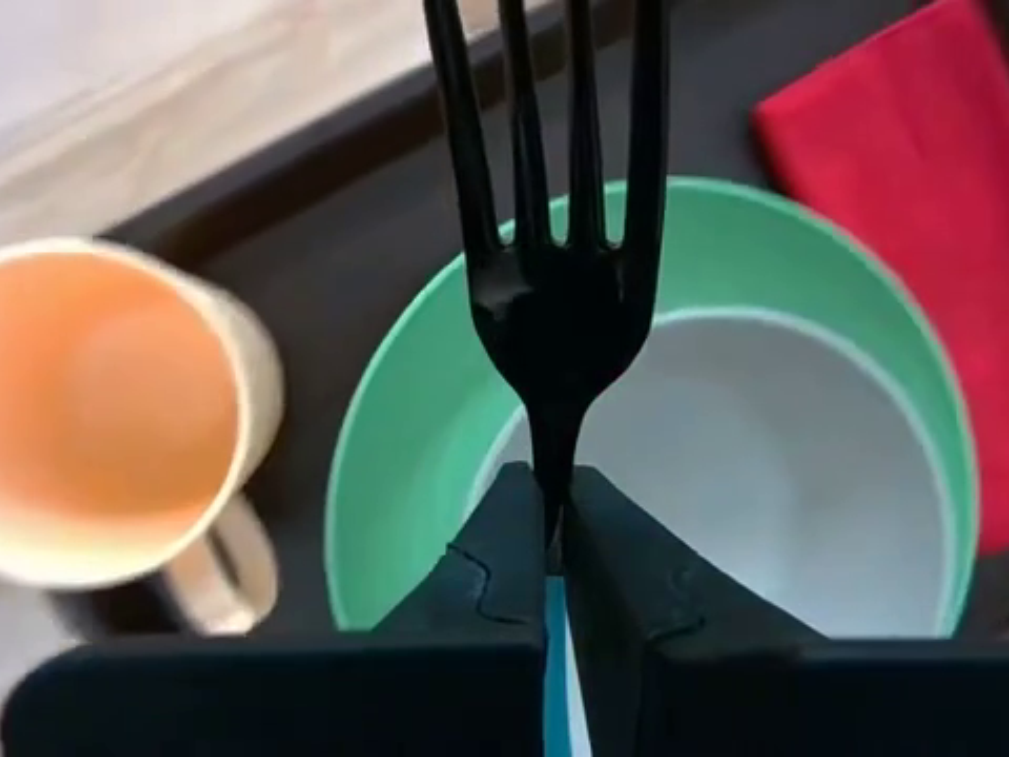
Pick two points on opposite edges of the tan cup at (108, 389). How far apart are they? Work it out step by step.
Real size ≈ 8.7 cm
Edges: (45, 589), (151, 256)
Size in pixels = √((151 - 45)² + (589 - 256)²) = 349 px
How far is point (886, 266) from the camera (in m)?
0.296
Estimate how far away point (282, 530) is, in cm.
26.5
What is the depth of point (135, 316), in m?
0.247
